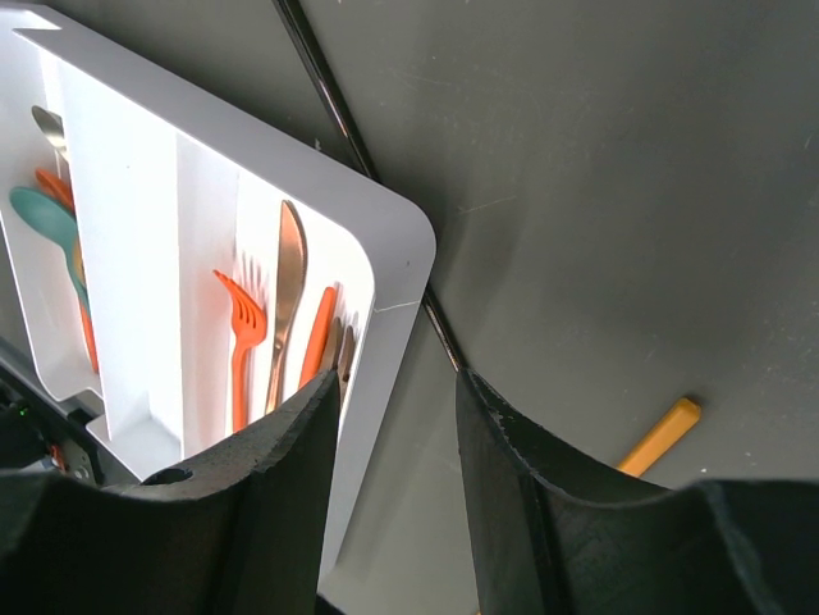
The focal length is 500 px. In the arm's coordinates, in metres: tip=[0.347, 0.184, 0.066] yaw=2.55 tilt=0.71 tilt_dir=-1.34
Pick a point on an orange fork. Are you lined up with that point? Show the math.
Orange fork: at (248, 320)
Spot straight below the gripper: (464, 324)
Error right in the picture: about -0.110 m
Error up in the picture: about -0.023 m
Picture right, in the arm's axes = (cos(yaw), sin(yaw)) = (cos(2.55), sin(2.55)) = (-0.830, 0.558)
Picture up, in the arm's axes = (-sin(yaw), cos(yaw)) = (-0.558, -0.830)
Move = error right * picture right + error up * picture up = -0.110 * (-0.830, 0.558) + (-0.023) * (-0.558, -0.830) = (0.104, -0.042) m
Goal = tip + move = (0.347, 0.184) + (0.104, -0.042) = (0.451, 0.142) m
Distance to move = sqrt(0.104^2 + (-0.042)^2) = 0.112 m
Lined up (within 0.02 m)? 0.112 >= 0.02, so no
